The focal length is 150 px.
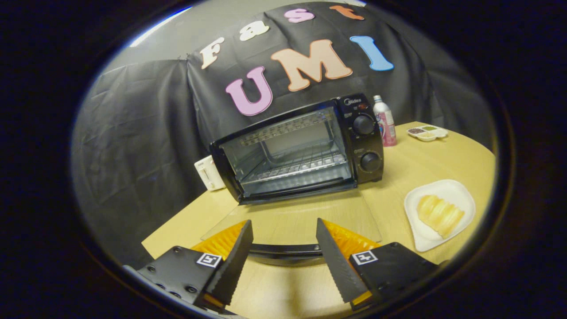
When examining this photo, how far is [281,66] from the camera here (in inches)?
22.94

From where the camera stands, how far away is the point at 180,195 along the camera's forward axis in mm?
665

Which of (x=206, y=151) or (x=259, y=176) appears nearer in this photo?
(x=259, y=176)

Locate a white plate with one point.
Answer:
(425, 239)

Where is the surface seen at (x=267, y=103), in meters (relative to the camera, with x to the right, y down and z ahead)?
(-0.105, -0.383, 0.711)

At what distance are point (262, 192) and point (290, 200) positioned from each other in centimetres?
6.7

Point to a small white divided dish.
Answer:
[428,132]

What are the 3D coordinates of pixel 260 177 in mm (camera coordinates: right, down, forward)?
(-67, 35, 362)

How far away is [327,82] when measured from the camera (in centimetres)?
57.3

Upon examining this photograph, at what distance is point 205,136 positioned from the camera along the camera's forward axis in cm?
88.3

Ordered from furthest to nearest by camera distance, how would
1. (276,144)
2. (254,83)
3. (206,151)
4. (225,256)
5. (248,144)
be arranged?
(206,151) > (254,83) > (276,144) > (248,144) > (225,256)

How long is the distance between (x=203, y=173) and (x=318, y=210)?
50.8 centimetres

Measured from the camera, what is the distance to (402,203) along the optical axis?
0.18 m

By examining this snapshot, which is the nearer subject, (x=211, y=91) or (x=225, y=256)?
(x=225, y=256)

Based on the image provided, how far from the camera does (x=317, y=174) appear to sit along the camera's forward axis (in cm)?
31.6

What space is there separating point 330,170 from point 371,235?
7.15 inches

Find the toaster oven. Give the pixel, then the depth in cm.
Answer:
(297, 148), 49.8 cm

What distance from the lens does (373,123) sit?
0.20m

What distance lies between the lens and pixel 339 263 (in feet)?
0.22

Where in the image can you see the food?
(439, 215)

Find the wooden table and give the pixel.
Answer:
[425,163]

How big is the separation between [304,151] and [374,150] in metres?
0.28

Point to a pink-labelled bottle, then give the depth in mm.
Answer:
(384,120), 363 mm
